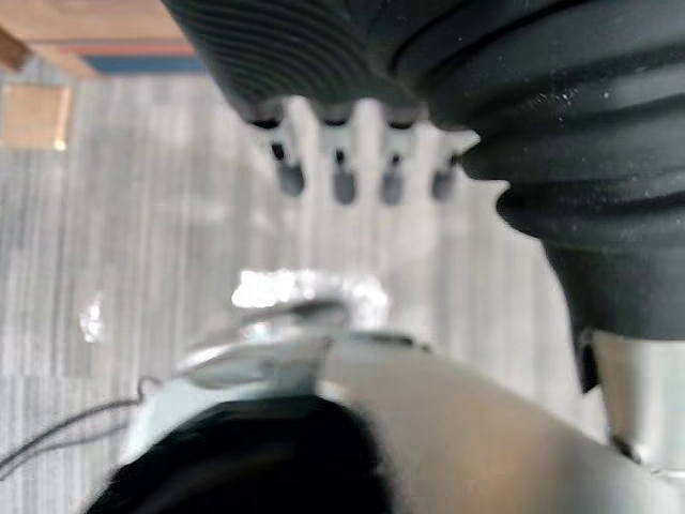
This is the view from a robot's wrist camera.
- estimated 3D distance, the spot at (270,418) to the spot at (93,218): 64 cm
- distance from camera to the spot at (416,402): 9 cm
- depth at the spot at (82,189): 55 cm
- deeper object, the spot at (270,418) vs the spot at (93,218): the spot at (93,218)
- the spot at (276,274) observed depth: 56 cm
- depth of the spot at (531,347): 59 cm
